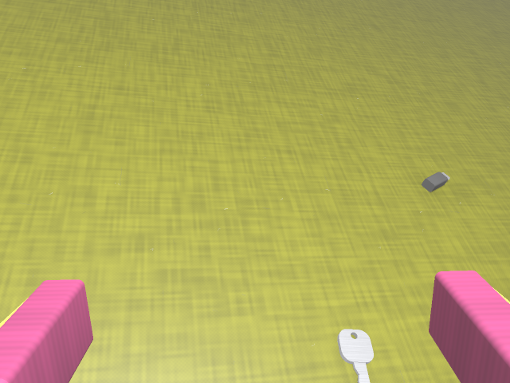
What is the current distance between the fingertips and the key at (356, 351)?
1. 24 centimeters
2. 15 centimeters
2. 15 centimeters
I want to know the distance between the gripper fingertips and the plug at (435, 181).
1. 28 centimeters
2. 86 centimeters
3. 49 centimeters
1. 28 centimeters
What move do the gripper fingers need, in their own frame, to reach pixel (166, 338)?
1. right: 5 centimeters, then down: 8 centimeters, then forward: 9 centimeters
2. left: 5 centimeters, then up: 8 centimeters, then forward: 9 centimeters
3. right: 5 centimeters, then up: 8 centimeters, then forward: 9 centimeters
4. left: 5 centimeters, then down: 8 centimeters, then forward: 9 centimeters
4. left: 5 centimeters, then down: 8 centimeters, then forward: 9 centimeters
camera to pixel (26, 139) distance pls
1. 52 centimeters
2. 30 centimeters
2. 30 centimeters
